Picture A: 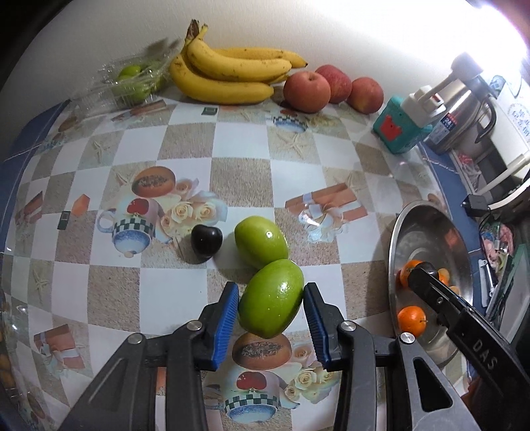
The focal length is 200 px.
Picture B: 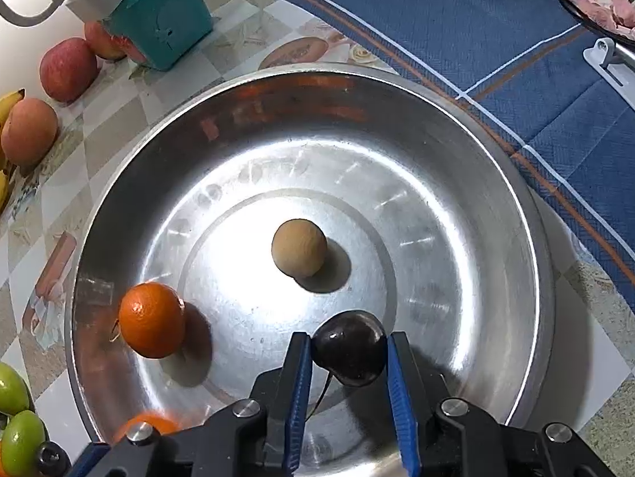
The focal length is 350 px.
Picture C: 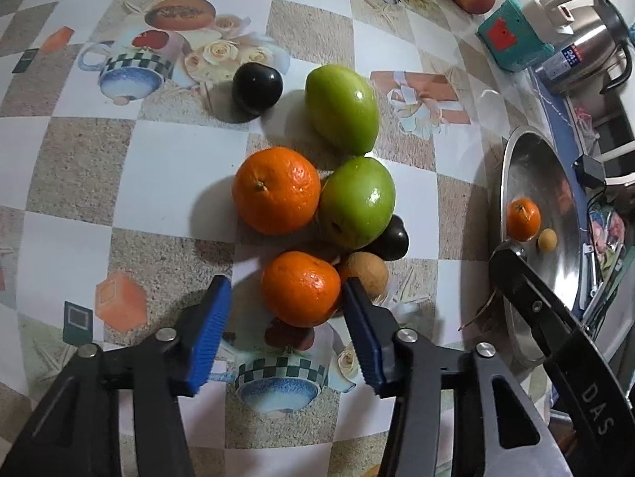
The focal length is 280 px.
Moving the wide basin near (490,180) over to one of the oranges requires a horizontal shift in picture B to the left.
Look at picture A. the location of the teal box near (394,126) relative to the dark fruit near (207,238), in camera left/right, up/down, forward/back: 26.9cm right, 18.8cm up and 9.9cm forward
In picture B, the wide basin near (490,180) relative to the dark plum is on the right.
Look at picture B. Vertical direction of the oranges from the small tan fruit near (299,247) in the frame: down
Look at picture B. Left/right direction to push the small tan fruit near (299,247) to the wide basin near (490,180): right.
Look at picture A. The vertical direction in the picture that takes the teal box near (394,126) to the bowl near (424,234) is down.
